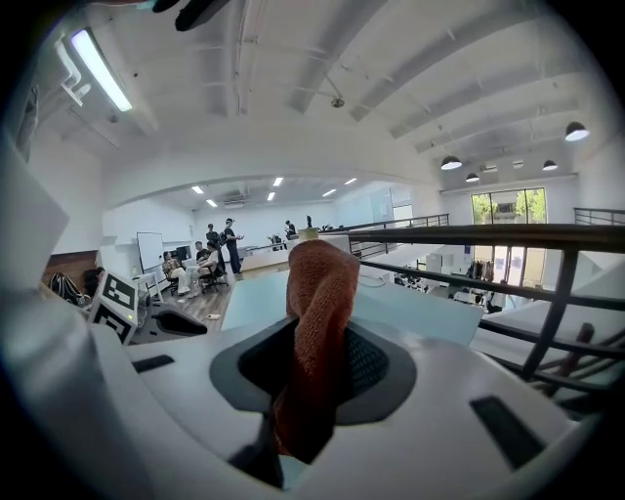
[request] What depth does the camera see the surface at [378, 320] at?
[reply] The depth is 44 centimetres.
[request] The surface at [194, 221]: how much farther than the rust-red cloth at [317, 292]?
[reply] Roughly 460 centimetres farther from the camera.
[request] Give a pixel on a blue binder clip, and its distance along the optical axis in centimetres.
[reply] This photo doesn't show any blue binder clip.
